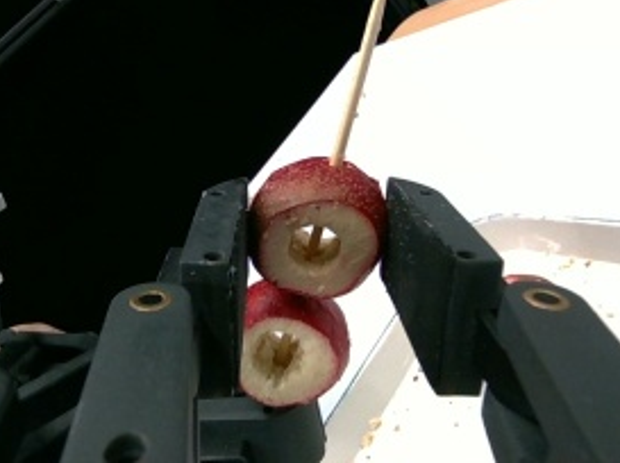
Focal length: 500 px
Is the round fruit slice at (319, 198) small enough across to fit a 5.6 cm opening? yes
